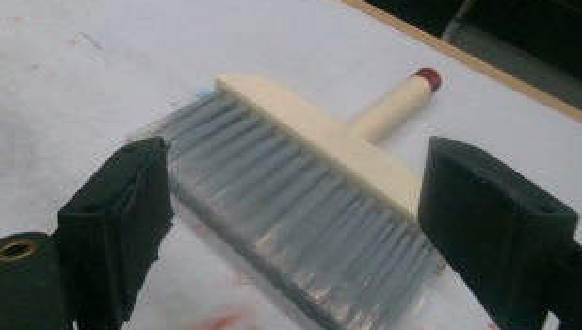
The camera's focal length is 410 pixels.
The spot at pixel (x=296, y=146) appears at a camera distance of 22.1 cm.
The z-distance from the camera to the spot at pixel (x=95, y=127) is 20.9 cm.
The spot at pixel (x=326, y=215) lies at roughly 19.5 cm from the camera.
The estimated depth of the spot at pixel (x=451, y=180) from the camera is 9.4 cm.
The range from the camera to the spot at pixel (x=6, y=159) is 17.8 cm.
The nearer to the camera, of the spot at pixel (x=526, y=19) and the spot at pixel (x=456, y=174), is the spot at pixel (x=456, y=174).
